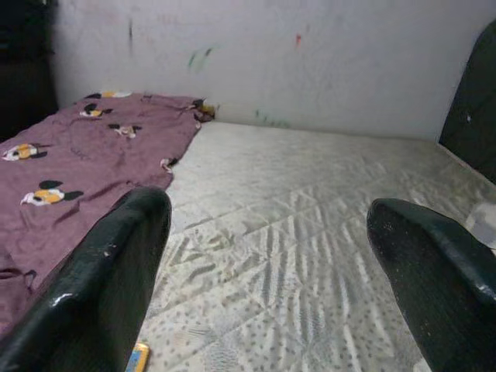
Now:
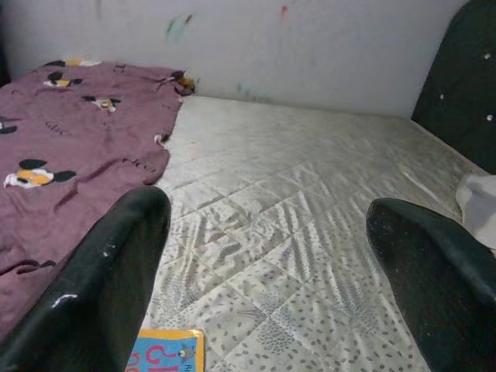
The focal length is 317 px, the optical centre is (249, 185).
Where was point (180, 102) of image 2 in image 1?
[198, 128]
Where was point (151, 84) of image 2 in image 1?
[174, 112]
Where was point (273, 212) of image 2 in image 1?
[256, 236]
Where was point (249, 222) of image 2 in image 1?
[231, 244]
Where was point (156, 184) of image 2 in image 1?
hidden
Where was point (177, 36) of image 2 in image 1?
[198, 68]
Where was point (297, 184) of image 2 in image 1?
[290, 209]
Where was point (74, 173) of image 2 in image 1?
[82, 193]
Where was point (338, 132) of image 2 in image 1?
[351, 157]
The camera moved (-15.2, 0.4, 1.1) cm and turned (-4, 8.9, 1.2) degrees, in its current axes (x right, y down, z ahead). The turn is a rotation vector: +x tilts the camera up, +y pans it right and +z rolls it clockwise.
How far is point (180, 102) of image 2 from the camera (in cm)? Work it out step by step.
In image 1: (198, 128)
Lens distortion: small
With the camera's turn undone = (198, 128) rotated by (4, -8.9, -1.2) degrees = (143, 104)
Parallax in x = 143 - 180 = -37 px
Pixels from centre = 143 - 249 = -106 px
Depth = (focal length * move right - pixels from centre * move ahead) / parallax = (317 * (-15.2) - (-106) * 1.1) / (-37) = (-4818.4 - (-116.6)) / (-37) = -4701.8 / (-37) = 127.1 cm
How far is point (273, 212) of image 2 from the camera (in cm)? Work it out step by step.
In image 1: (256, 236)
Lens distortion: small
With the camera's turn undone = (256, 236) rotated by (4, -8.9, -1.2) degrees = (207, 214)
Parallax in x = 207 - 273 = -66 px
Pixels from centre = 207 - 249 = -42 px
Depth = (focal length * move right - pixels from centre * move ahead) / parallax = (317 * (-15.2) - (-42) * 1.1) / (-66) = (-4818.4 - (-46.2)) / (-66) = -4772.2 / (-66) = 72.3 cm
